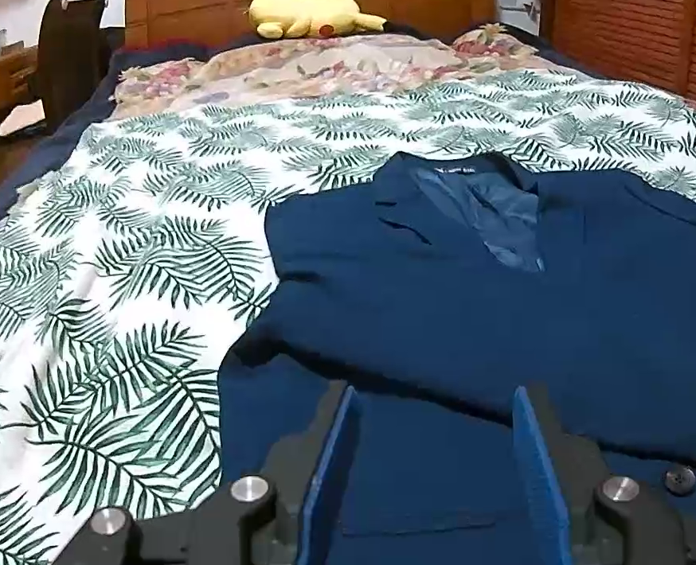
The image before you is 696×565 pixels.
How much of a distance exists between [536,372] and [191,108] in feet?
3.148

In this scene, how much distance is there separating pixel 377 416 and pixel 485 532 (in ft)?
0.310

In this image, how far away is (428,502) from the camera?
218mm

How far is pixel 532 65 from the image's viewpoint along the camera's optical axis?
125.8cm

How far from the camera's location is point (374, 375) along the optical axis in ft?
0.947

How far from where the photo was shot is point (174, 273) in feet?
1.417

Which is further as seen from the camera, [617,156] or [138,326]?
[617,156]

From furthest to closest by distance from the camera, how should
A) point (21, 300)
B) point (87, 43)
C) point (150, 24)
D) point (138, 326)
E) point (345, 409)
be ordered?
point (150, 24) > point (87, 43) > point (21, 300) > point (138, 326) > point (345, 409)

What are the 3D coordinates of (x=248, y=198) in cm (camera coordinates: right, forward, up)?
(-12.1, 57.2, 9.8)

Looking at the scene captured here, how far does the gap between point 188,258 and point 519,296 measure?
30.5 cm

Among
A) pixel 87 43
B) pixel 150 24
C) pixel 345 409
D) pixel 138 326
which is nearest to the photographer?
pixel 345 409

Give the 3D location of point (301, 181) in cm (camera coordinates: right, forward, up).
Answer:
(-6.0, 60.4, 12.6)

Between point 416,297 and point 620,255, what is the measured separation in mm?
206

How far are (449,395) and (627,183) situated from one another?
0.392 m

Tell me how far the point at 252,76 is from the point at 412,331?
123.1cm

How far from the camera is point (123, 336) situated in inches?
14.00

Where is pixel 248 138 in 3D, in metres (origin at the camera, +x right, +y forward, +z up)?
(-0.171, 0.783, 0.235)

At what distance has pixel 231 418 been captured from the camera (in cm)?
27.6

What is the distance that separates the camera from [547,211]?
0.470 meters

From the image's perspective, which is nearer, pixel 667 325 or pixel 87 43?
pixel 667 325

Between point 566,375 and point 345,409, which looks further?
point 566,375

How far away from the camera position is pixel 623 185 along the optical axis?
495 millimetres

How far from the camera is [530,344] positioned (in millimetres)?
311
